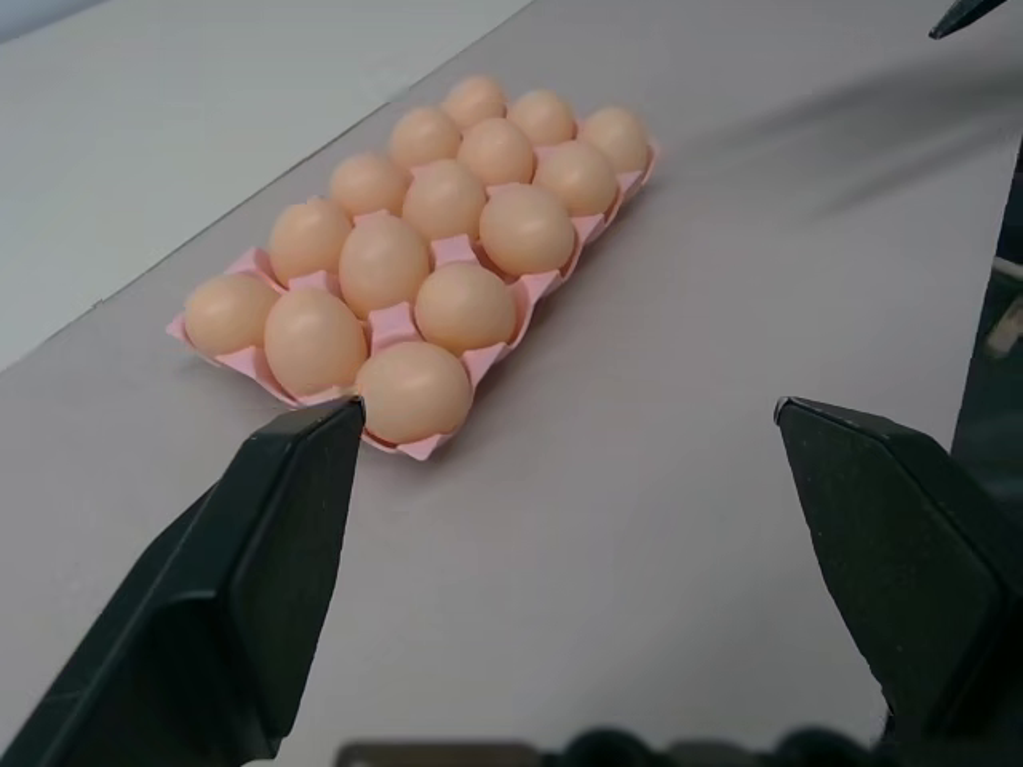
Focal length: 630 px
### I'm about to grab the egg at (314, 342). How wide is it in meters? Answer in JSON.
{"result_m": 0.035}

### At what distance from the camera does the egg at (314, 342) appear in meters? Answer in JSON.
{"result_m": 0.234}

